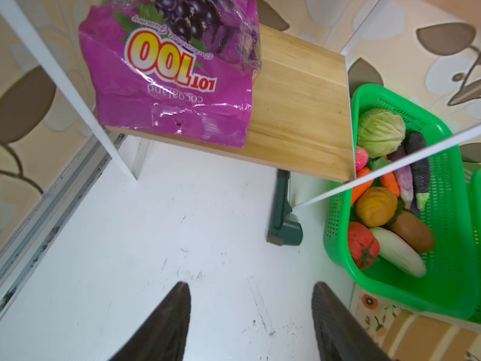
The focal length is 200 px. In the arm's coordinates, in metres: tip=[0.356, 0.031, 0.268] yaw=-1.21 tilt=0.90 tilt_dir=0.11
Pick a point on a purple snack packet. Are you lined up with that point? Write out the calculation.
Purple snack packet: at (172, 49)
Where the gripper would land if lowered straight down: (201, 277)
Offset right in the image: about -0.056 m
Offset up in the image: about 0.159 m
Image right, in the arm's axes = (cos(yaw), sin(yaw)) = (cos(-1.21), sin(-1.21)) = (0.353, -0.936)
Image up, in the arm's axes = (-sin(yaw), cos(yaw)) = (0.936, 0.353)
Move = offset right * image right + offset up * image up = -0.056 * (0.353, -0.936) + 0.159 * (0.936, 0.353) = (0.129, 0.109) m
Target = tip + move = (0.356, 0.031) + (0.129, 0.109) = (0.485, 0.140) m
Distance to move = sqrt(0.129^2 + 0.109^2) = 0.169 m
Lined up (within 0.02 m)? 0.169 >= 0.02, so no
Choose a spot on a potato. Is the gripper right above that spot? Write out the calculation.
Potato: at (408, 227)
Where the gripper would land if lowered straight down: (201, 277)
Offset right in the image: about 0.371 m
Offset up in the image: about 0.076 m
Image right, in the arm's axes = (cos(yaw), sin(yaw)) = (cos(-1.21), sin(-1.21)) = (0.353, -0.936)
Image up, in the arm's axes = (-sin(yaw), cos(yaw)) = (0.936, 0.353)
Move = offset right * image right + offset up * image up = 0.371 * (0.353, -0.936) + 0.076 * (0.936, 0.353) = (0.202, -0.320) m
Target = tip + move = (0.356, 0.031) + (0.202, -0.320) = (0.558, -0.289) m
Distance to move = sqrt(0.202^2 + (-0.320)^2) = 0.378 m
Lined up (within 0.02 m)? 0.378 >= 0.02, so no
